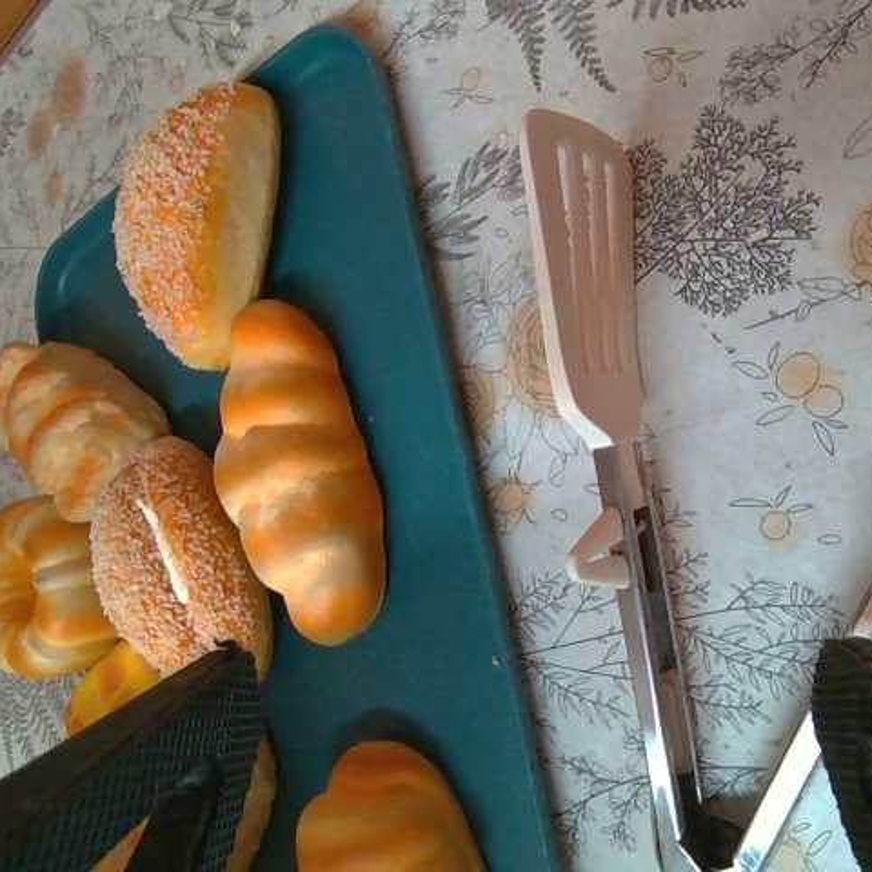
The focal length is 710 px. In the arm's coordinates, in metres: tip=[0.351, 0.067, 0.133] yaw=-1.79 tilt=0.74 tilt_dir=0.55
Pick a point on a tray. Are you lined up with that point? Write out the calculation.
Tray: at (431, 618)
Spot straight below the gripper: (769, 566)
Error right in the image ≈ -0.119 m
Error up in the image ≈ -0.024 m
Image right, in the arm's axes = (cos(yaw), sin(yaw)) = (cos(-1.79), sin(-1.79)) = (-0.217, -0.976)
Image up, in the arm's axes = (-sin(yaw), cos(yaw)) = (0.976, -0.217)
Move = error right × image right + error up × image up = -0.119 × (-0.217, -0.976) + (-0.024) × (0.976, -0.217) = (0.002, 0.121) m
New position = tip + move = (0.351, 0.067) + (0.002, 0.121) = (0.353, 0.188) m
Distance to move = √(0.002² + 0.121²) = 0.121 m
Lined up (within 0.02 m)? 0.121 ≥ 0.02, so no
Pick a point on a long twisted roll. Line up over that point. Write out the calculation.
Long twisted roll: at (298, 469)
Spot straight below the gripper: (769, 566)
Error right in the image ≈ -0.148 m
Error up in the image ≈ 0.031 m
Image right, in the arm's axes = (cos(yaw), sin(yaw)) = (cos(-1.79), sin(-1.79)) = (-0.217, -0.976)
Image up, in the arm's axes = (-sin(yaw), cos(yaw)) = (0.976, -0.217)
Move = error right × image right + error up × image up = -0.148 × (-0.217, -0.976) + 0.031 × (0.976, -0.217) = (0.062, 0.138) m
New position = tip + move = (0.351, 0.067) + (0.062, 0.138) = (0.413, 0.205) m
Distance to move = √(0.062² + 0.138²) = 0.151 m
Lined up before the move (within 0.02 m)? 0.151 ≥ 0.02, so no
